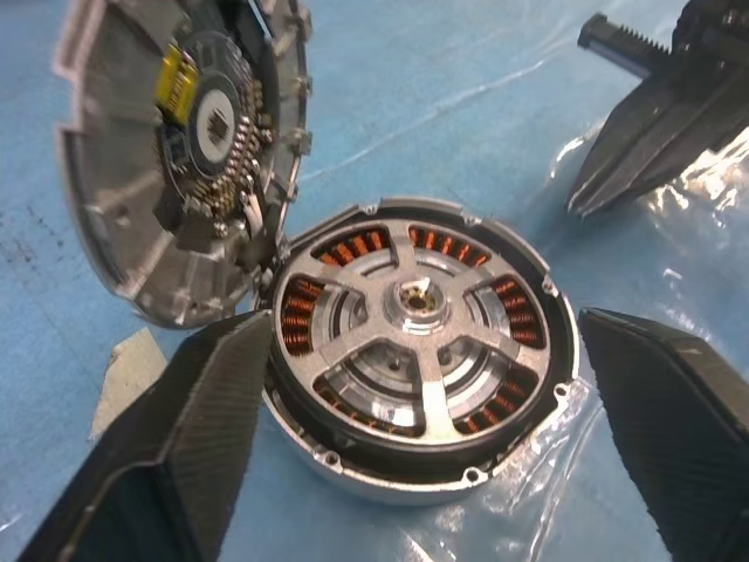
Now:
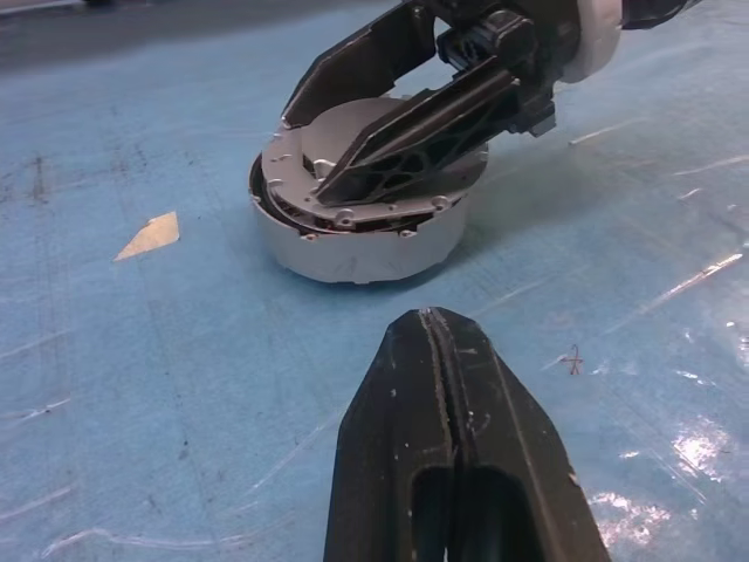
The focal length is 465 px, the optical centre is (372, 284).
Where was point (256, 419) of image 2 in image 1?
out of view
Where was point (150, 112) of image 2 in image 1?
[24, 142]
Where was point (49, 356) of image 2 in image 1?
out of view
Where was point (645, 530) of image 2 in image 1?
out of view
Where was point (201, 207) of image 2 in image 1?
hidden
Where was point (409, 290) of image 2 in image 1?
hidden
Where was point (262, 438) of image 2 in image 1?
out of view
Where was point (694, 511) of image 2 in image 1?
out of view
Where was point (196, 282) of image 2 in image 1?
hidden
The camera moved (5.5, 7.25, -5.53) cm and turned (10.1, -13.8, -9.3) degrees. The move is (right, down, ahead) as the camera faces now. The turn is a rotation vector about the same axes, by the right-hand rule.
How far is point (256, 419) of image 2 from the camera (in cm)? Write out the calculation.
Match in image 1: out of view, so can't triangulate
Depth by eye ~ 14.4 cm
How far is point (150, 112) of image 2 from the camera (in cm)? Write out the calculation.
Match in image 1: (24, 142)
Lens distortion: small
Without the rotation = (24, 142) rotated by (-10.1, 13.8, 9.3) degrees = (200, 203)
Disparity in y = 203 - 112 = 91 px
Pixels from centre = 203 - 284 = -81 px
Depth = (focal length * move down - pixels from centre * move ahead) / disparity = (465 * 7.25 - (-81) * (-5.53)) / 91 = (3371.25 - 447.93) / 91 = 2923.32 / 91 = 32.1 cm
